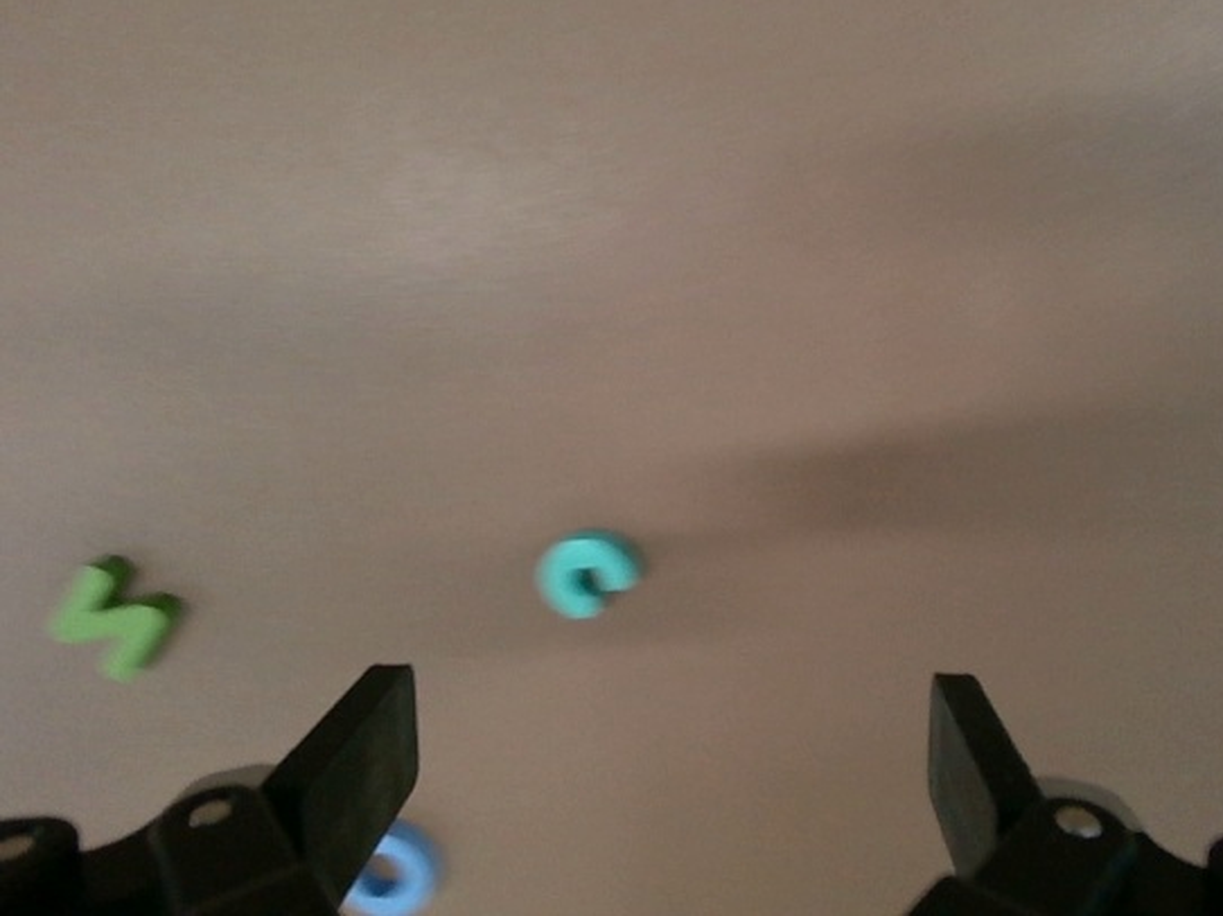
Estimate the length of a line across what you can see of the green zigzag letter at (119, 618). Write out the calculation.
True size ≈ 3.3 cm
Edges: (72, 586), (159, 646)
Size in the image = √((159 - 72)² + (646 - 586)²) = 106 px
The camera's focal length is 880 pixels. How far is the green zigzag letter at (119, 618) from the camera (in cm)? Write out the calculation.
Distance from the camera = focal length · true size / size in the image = 880 · 3.3 / 106 = 27.4 cm
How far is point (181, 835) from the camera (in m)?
0.100
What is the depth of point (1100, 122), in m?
0.224
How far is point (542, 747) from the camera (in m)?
0.276
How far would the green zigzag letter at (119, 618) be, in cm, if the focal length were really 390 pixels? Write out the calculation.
Distance from the camera = focal length · true size / size in the image = 390 · 3.3 / 106 = 12.1 cm
